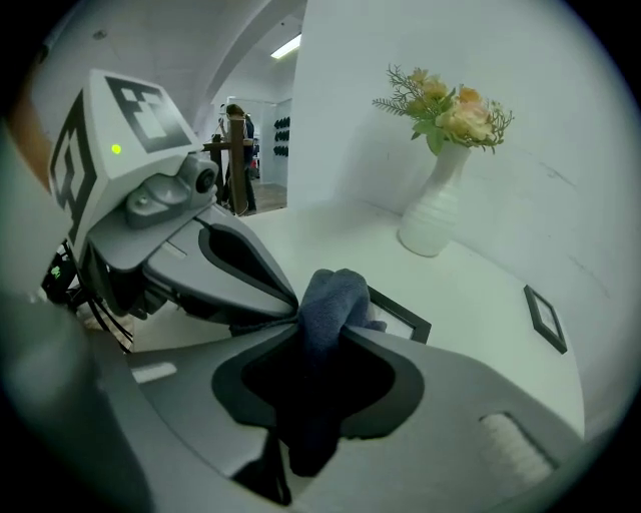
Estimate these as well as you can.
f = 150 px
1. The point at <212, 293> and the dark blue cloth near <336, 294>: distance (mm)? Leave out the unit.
80
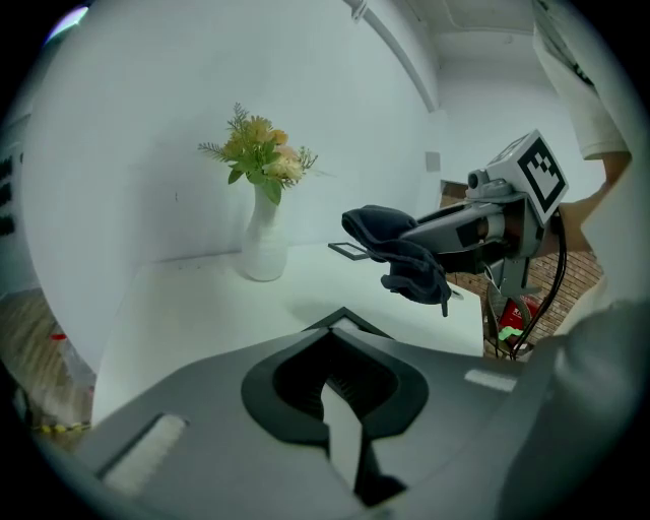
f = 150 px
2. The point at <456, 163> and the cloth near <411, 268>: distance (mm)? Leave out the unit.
1860
